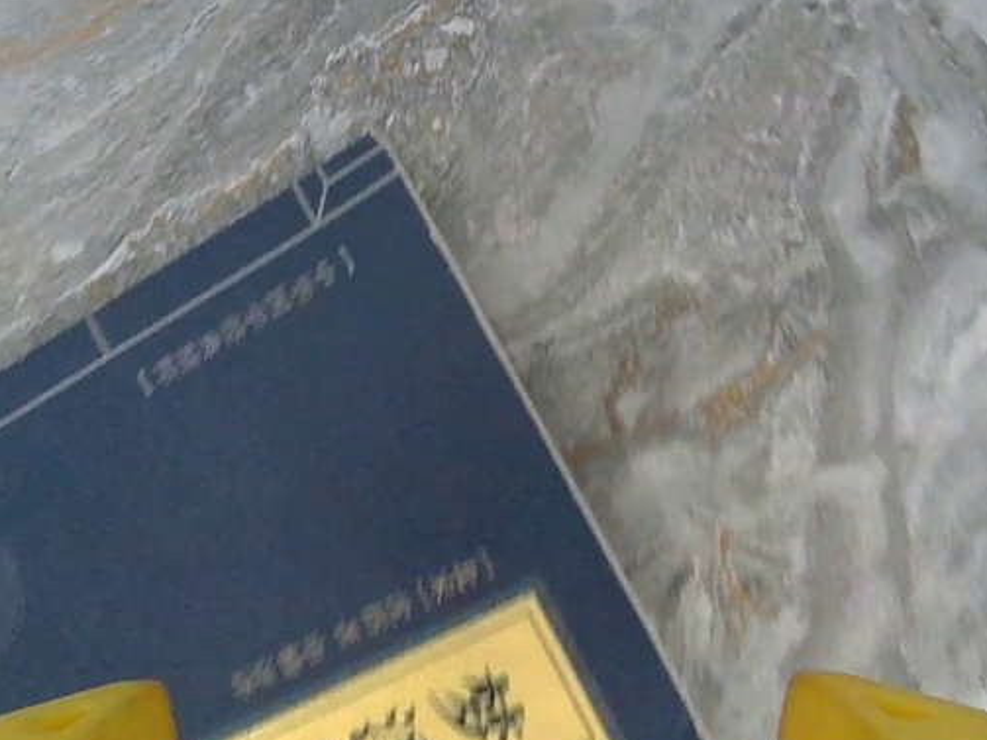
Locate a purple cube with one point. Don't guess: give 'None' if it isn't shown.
None
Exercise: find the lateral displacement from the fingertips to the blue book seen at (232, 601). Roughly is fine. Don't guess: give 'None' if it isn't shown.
2 inches left
